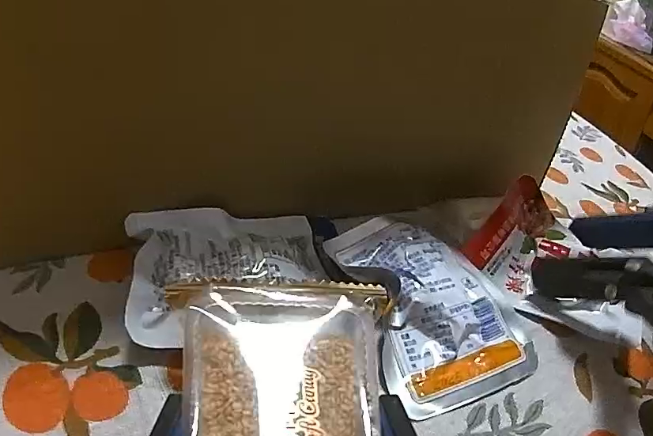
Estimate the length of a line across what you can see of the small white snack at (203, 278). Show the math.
Physical size: about 6.7 cm
Opposite edges: (133, 278), (325, 278)
Apparent size = 325 - 133 = 192 px
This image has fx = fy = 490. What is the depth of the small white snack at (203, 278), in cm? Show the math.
Depth = focal length * physical size / apparent size = 490 * 6.7 / 192 = 17.1 cm
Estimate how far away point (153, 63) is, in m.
0.14
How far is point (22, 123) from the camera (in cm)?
13.5
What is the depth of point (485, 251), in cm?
19.4
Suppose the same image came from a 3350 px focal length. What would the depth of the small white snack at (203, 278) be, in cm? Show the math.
Depth = focal length * physical size / apparent size = 3350 * 6.7 / 192 = 116.9 cm
